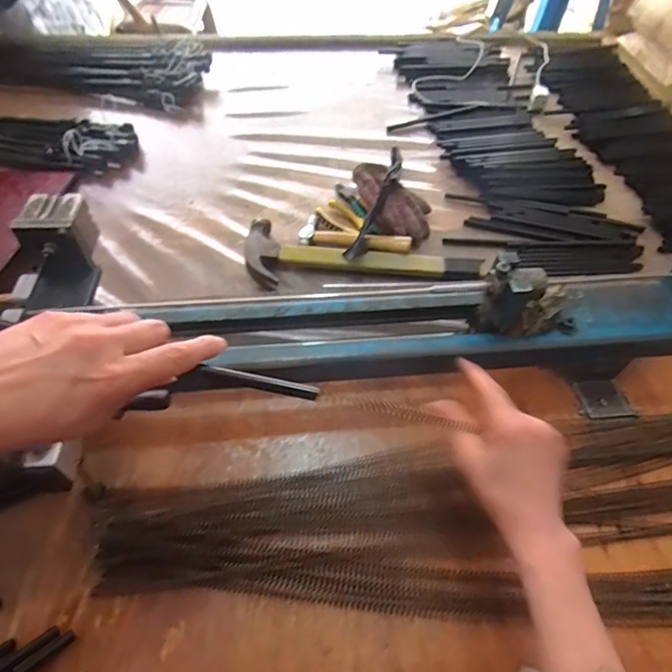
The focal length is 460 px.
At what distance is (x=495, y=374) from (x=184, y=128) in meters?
0.75

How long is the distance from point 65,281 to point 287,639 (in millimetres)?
399

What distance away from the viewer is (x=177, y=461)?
1.579ft

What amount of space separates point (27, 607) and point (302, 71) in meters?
1.06

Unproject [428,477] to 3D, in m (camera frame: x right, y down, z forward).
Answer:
(0.093, 0.143, 0.462)

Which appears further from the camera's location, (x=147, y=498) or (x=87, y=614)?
(x=147, y=498)

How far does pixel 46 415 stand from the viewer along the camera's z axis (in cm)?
24.1

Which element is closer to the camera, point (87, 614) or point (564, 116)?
point (87, 614)

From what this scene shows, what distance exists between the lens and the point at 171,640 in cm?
37.5

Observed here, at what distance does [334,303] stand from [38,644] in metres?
0.38

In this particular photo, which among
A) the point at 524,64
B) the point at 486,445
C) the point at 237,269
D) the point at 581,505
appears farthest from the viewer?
the point at 524,64

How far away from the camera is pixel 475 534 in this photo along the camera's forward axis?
16.93 inches

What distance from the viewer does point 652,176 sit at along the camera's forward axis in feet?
2.56

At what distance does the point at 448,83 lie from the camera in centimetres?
96.9

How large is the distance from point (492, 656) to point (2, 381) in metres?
0.41

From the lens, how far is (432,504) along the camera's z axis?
447mm

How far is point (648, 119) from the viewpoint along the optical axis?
34.69 inches

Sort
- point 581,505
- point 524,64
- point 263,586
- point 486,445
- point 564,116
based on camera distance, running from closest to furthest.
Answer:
point 486,445
point 263,586
point 581,505
point 564,116
point 524,64

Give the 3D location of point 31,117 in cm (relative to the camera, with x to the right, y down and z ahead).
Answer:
(-59.2, -42.6, 88.7)

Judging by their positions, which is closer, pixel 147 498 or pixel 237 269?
pixel 147 498

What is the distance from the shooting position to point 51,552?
0.41 metres

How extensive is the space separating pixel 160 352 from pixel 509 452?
259 millimetres

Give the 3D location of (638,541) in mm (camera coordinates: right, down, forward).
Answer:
(287, 195, 432)
